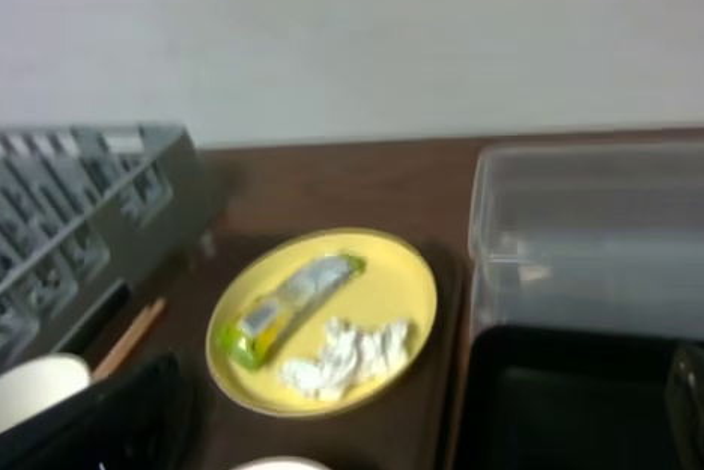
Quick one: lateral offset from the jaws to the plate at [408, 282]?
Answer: Left 0.9 centimeters
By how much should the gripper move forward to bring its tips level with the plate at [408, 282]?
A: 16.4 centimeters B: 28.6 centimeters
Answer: B
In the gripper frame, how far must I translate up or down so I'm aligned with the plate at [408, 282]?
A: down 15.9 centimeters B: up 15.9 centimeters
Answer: A
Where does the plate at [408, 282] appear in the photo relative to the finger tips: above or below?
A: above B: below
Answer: A
